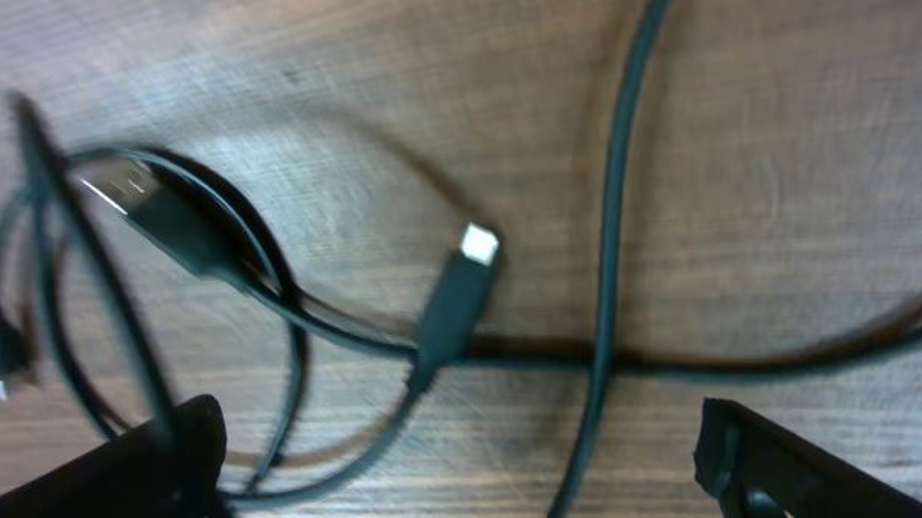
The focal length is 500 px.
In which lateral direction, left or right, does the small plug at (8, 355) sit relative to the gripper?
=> left
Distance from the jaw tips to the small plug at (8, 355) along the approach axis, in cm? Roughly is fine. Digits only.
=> 6
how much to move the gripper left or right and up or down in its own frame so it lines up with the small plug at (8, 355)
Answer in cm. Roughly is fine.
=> 15 left; 3 down
